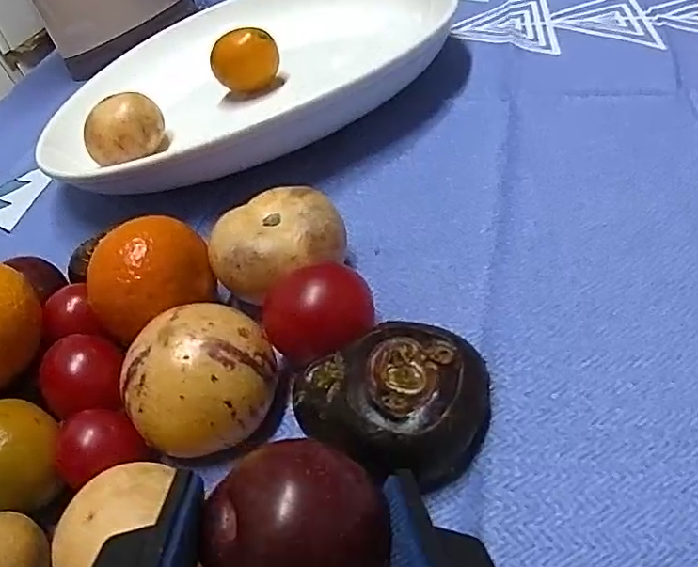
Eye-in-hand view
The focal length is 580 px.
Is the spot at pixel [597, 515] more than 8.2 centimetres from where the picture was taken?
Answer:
yes
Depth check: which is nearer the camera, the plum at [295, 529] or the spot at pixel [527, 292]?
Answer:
the plum at [295, 529]
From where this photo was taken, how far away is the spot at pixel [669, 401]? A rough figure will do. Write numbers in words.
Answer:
thirteen centimetres
